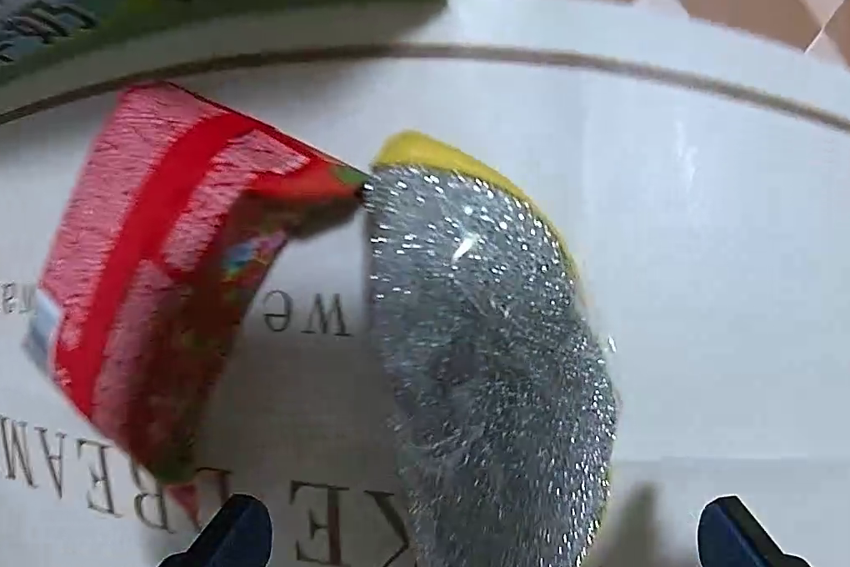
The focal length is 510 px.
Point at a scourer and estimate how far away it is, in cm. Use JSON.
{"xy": [497, 388], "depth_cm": 12.6}
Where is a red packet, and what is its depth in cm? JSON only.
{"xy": [163, 279], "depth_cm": 12.0}
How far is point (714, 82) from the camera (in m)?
0.133
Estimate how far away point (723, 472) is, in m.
0.150
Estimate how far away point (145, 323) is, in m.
0.122
